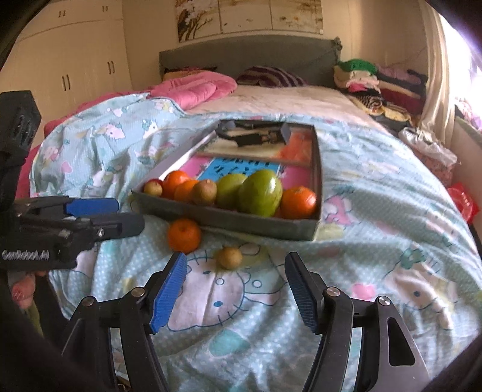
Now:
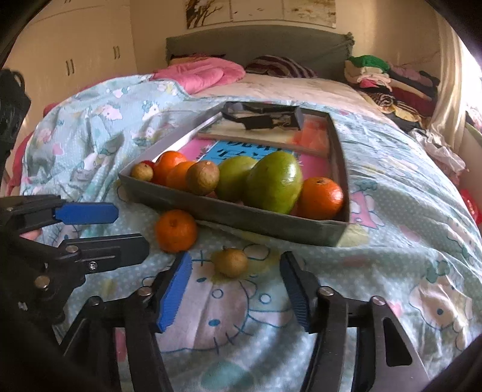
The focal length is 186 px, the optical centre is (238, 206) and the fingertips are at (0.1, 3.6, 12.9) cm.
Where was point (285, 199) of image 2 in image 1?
[268, 206]
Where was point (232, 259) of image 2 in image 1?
[229, 255]
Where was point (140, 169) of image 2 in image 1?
[151, 187]
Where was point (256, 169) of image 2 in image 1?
[245, 184]
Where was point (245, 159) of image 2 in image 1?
[237, 175]
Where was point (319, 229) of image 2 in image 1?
[296, 227]
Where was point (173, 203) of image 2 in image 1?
[180, 213]
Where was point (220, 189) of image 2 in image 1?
[218, 200]
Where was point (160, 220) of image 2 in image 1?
[170, 228]
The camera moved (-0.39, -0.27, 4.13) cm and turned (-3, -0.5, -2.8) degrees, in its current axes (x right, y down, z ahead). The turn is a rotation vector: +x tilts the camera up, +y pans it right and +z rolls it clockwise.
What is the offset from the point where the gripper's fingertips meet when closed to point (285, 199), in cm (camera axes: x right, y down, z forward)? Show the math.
In image 1: (268, 206)
Lens distortion: too large to triangulate
Depth ≈ 12.3 cm
Right of the camera = (x − centre x) × depth ÷ focal length = (285 − 238) × 12.3 ÷ 186 = 3.1 cm
Down from the camera = (y − centre y) × depth ÷ focal length = (199 − 206) × 12.3 ÷ 186 = -0.5 cm
From the fingertips = (right, down, depth) − fingertips = (3.1, -0.5, 12.3) − (0.1, 3.6, 12.9) = (3.0, -4.1, -0.6) cm
Between the fingers? no
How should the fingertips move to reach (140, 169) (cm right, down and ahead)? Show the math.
In image 1: (151, 187)
Lens distortion: too large to triangulate
Depth ≈ 16.4 cm
Right of the camera ≈ -9.6 cm
Down from the camera ≈ -3.6 cm
From the fingertips = (right, down, depth) − fingertips = (-9.6, -3.6, 16.4) − (0.1, 3.6, 12.9) = (-9.7, -7.2, 3.5) cm
Between the fingers? no
